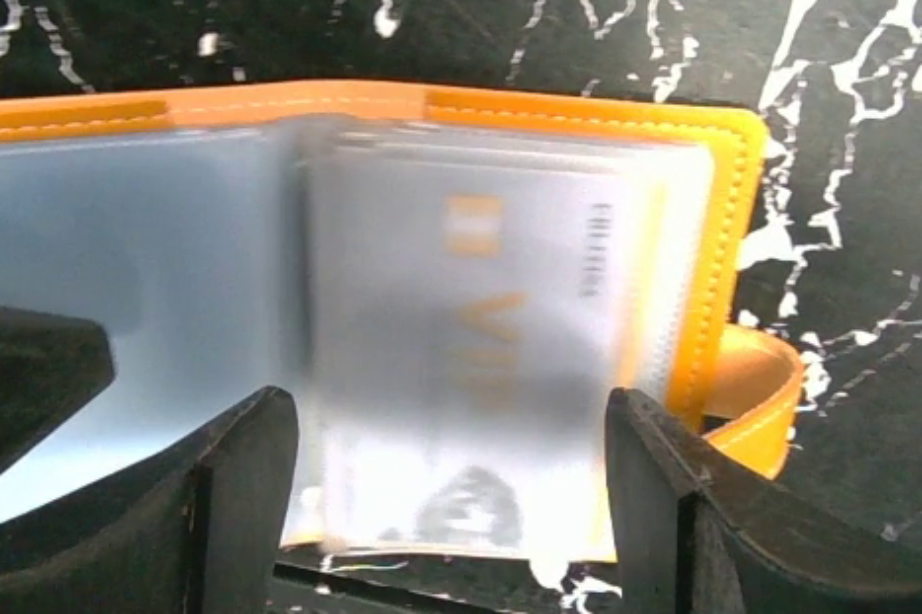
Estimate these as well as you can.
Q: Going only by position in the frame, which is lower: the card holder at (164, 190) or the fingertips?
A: the fingertips
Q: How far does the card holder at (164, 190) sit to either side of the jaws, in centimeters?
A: left 4.3 cm
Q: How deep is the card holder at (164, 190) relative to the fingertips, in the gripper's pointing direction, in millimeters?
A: 18 mm
